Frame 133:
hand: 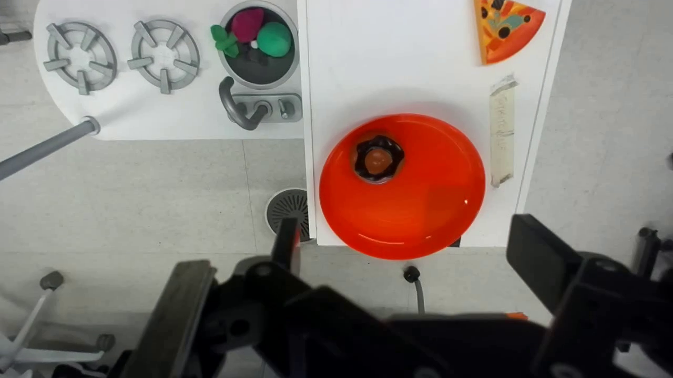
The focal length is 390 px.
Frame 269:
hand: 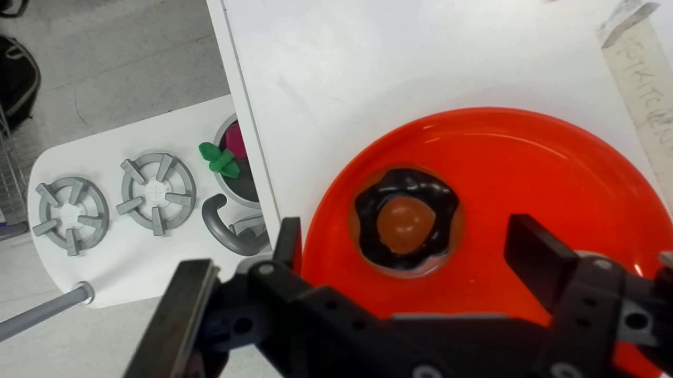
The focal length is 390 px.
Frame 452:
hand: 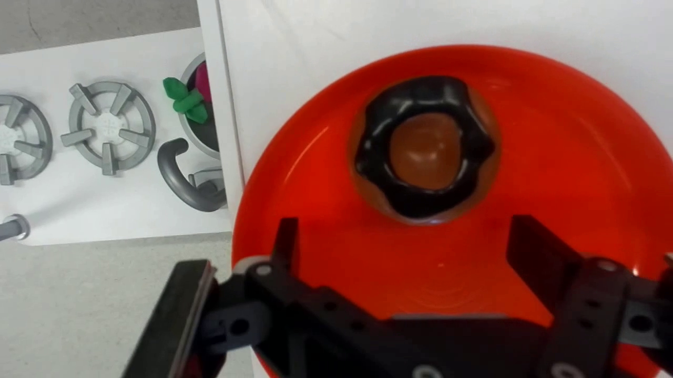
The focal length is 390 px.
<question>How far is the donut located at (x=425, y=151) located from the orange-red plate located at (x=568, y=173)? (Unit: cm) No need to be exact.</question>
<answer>7</answer>
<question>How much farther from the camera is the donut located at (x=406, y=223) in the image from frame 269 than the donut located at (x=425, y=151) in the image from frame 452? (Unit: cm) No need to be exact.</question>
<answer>6</answer>
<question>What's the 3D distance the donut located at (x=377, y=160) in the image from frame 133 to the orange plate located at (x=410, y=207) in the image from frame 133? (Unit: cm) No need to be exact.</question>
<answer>8</answer>
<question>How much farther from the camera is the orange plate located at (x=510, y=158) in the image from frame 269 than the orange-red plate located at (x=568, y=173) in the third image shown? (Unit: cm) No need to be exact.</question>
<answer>4</answer>
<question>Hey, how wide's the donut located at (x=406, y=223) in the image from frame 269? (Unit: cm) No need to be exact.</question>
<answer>6</answer>
